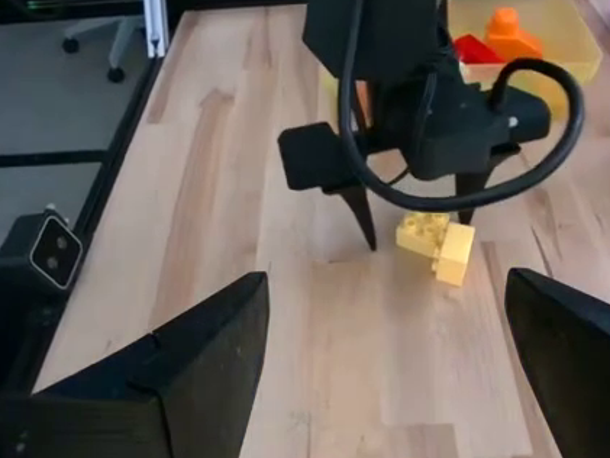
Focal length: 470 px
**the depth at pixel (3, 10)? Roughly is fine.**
66cm

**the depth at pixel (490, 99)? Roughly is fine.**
27cm

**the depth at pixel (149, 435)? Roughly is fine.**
6cm

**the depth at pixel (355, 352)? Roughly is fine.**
32cm

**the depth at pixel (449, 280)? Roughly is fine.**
34cm

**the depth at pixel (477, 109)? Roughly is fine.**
26cm

